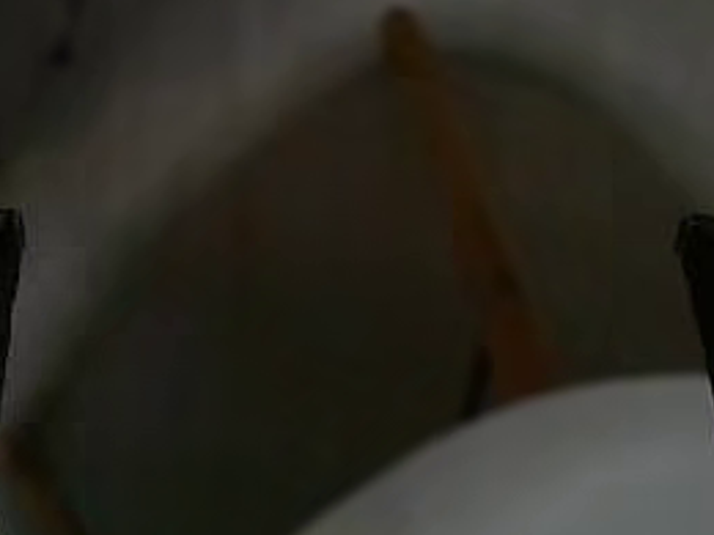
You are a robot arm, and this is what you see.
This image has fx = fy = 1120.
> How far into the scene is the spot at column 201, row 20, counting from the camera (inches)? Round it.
~24 inches
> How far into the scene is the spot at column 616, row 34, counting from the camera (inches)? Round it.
~26 inches
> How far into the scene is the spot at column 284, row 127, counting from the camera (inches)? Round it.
~25 inches
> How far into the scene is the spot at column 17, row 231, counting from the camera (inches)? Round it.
~4 inches
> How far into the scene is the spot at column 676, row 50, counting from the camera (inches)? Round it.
~27 inches
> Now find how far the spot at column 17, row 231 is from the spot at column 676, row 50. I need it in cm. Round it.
~62 centimetres
